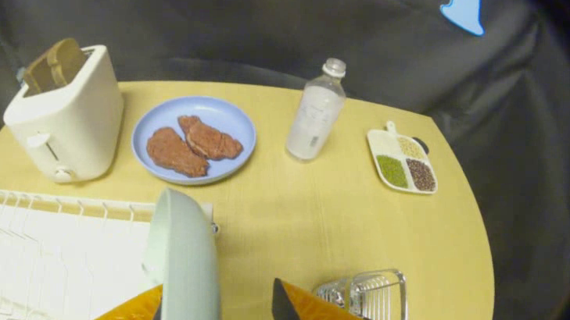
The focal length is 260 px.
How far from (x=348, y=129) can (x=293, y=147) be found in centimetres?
16.4

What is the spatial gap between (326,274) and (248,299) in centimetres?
11.0

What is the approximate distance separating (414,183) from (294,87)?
410 millimetres

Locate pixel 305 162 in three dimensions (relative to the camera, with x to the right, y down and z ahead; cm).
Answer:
(3.4, 0.5, 42.1)

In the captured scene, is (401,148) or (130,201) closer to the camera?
(130,201)

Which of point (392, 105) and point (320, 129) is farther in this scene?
point (392, 105)

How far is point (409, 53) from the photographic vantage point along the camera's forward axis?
0.546 m

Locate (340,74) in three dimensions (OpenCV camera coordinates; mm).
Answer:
(75, -125, 306)

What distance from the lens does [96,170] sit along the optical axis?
30.3cm

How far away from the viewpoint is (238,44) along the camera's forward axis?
560 millimetres

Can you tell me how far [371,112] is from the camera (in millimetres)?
570

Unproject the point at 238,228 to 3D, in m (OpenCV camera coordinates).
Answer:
(-0.061, 0.104, 0.325)

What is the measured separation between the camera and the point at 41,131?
0.681 ft

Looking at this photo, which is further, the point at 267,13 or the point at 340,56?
the point at 340,56

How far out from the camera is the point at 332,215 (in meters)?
0.370

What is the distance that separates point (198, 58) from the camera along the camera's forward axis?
23.02 inches

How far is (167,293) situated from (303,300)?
6.9 centimetres

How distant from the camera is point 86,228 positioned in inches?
10.02

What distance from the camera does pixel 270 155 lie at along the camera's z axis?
16.50 inches

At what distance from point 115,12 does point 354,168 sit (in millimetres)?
665

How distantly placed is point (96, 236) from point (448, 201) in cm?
62.4
